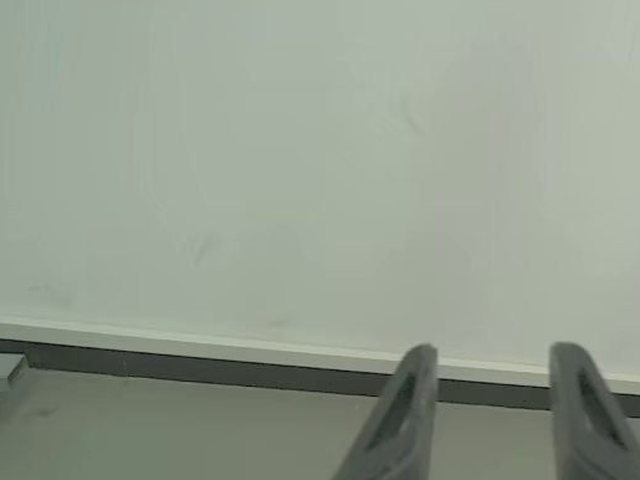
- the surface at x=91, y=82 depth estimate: 676 mm
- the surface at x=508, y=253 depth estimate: 677 mm
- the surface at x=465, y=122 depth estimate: 631 mm
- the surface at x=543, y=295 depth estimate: 692 mm
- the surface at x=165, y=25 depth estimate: 643 mm
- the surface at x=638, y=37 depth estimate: 571 mm
